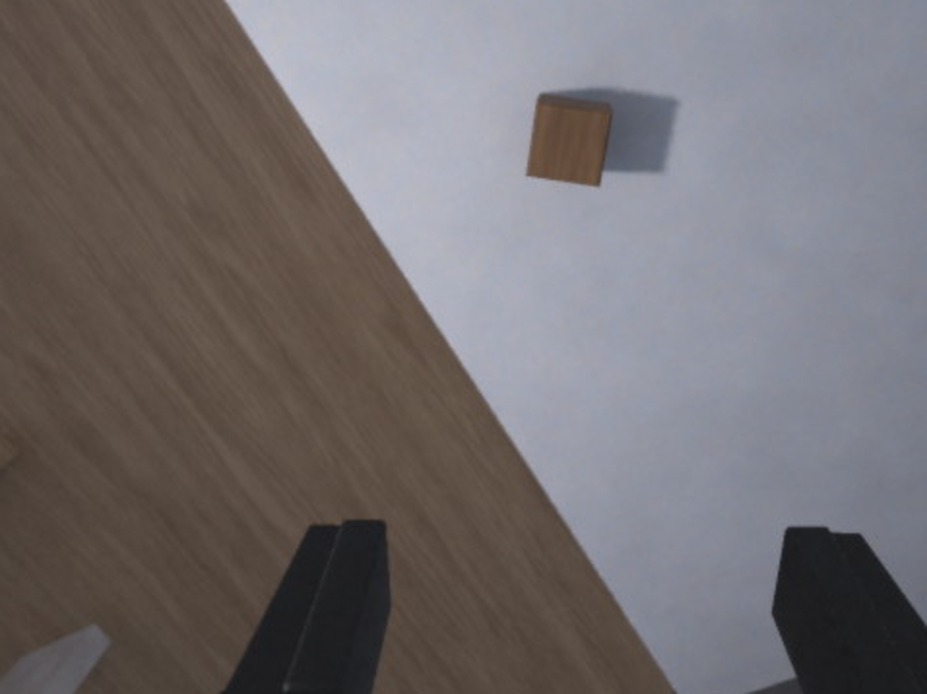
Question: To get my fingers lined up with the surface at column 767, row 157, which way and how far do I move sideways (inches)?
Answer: 5.1 inches to the right.

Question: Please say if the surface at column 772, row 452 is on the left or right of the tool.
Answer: Right.

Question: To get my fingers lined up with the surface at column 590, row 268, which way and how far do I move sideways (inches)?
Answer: 1.2 inches to the right.

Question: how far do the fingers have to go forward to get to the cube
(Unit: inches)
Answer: Around 11.4 inches.

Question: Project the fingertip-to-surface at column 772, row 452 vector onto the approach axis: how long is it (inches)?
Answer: Around 12.6 inches.

